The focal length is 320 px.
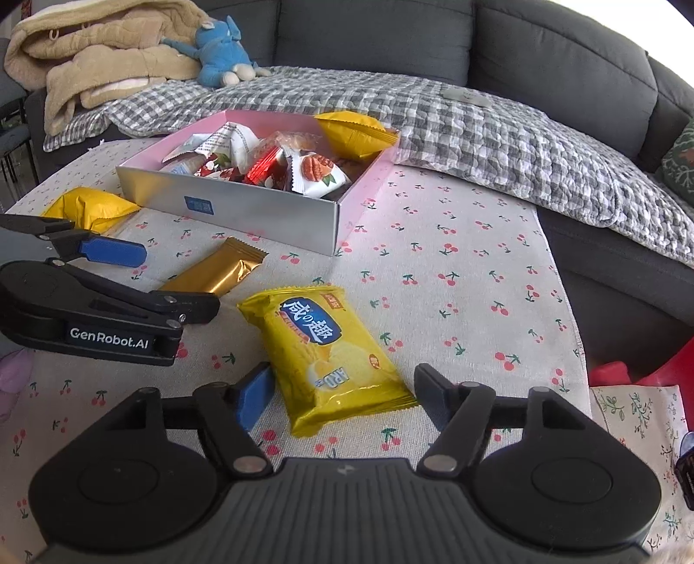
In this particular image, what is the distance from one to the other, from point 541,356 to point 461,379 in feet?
0.214

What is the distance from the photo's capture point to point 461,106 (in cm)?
37.6

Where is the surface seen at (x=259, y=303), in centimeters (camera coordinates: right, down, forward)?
(-4.4, 0.4, 16.3)

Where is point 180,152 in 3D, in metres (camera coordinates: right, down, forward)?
(-0.181, -0.158, 0.300)

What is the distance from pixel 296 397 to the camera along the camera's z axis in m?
0.124

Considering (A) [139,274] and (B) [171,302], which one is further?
(A) [139,274]

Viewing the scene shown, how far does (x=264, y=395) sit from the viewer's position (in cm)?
12.0

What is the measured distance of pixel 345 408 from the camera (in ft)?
0.396

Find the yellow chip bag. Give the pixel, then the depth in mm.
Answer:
(330, 356), 132 mm

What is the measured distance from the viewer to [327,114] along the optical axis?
0.851ft

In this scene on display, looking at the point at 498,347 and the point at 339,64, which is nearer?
the point at 498,347

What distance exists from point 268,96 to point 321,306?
16.43 inches

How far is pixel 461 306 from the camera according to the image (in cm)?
20.7

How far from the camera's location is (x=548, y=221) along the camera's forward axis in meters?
0.335

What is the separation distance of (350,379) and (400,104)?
0.384 m

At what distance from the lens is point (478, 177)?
0.338 metres

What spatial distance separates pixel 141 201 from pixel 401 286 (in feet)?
0.878

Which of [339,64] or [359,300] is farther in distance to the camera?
[339,64]
